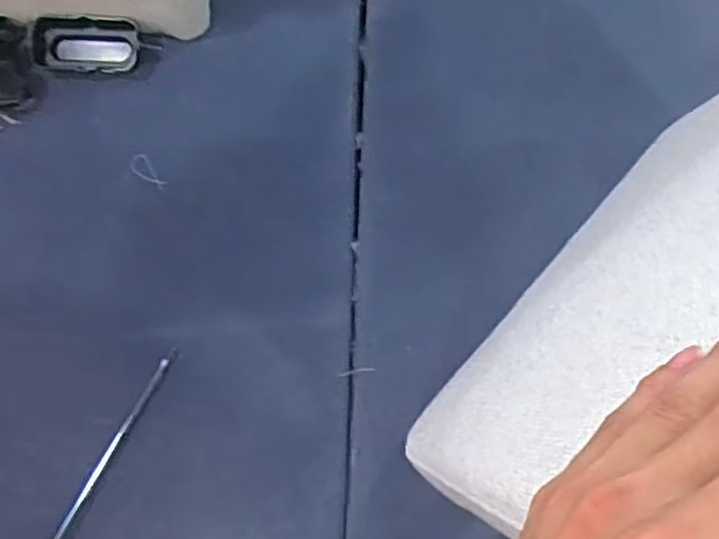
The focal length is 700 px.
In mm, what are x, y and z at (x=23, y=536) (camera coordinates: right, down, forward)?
(-308, 246, 655)

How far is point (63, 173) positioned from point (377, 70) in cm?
35.4

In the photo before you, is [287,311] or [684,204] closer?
[684,204]

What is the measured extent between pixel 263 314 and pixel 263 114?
221mm

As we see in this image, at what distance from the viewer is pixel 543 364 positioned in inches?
15.95

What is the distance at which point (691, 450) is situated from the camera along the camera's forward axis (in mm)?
198

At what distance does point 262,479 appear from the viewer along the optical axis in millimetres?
650

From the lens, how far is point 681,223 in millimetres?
386

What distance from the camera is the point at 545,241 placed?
0.689m

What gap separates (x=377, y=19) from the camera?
79.0 cm

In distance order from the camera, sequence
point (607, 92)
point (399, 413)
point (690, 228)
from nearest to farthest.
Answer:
point (690, 228) → point (399, 413) → point (607, 92)

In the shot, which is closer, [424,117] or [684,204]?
[684,204]

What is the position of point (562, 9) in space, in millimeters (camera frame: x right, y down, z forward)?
(223, -283, 761)

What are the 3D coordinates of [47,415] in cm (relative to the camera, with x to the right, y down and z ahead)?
(-29.9, 14.1, 68.6)

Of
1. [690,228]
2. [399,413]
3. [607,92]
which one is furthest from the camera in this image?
[607,92]

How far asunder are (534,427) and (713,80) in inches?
21.46

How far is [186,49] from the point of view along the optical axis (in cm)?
78.3

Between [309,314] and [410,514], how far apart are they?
0.212 metres

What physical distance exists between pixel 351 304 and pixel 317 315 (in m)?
0.035

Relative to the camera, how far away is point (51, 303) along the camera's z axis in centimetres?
73.0

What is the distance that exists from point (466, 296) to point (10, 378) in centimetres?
45.8

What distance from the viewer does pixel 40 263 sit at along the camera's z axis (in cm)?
74.6

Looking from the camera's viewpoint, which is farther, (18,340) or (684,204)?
(18,340)
